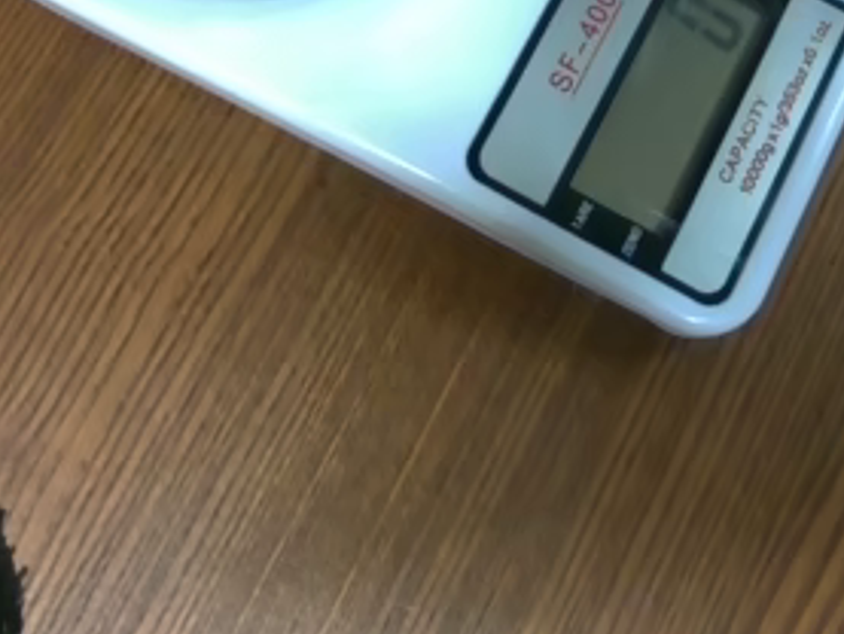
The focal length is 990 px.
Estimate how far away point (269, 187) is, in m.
0.20
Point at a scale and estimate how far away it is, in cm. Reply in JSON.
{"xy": [549, 10], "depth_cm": 18.8}
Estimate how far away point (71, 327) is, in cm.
19.7
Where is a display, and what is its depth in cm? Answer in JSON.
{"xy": [644, 153], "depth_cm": 18.7}
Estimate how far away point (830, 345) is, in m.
0.20
